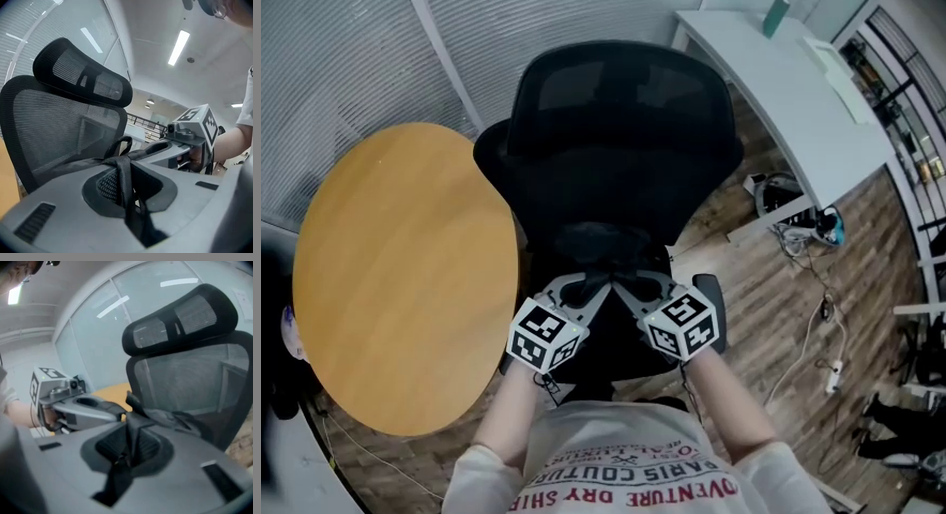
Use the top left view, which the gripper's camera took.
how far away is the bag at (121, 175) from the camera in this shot 8.3 centimeters.
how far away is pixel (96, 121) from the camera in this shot 32.8 centimeters.
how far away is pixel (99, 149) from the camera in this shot 35.6 centimeters.
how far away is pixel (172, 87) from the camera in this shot 265.4 centimeters.
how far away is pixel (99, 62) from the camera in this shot 90.2 centimeters.
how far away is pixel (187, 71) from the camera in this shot 211.0 centimeters.
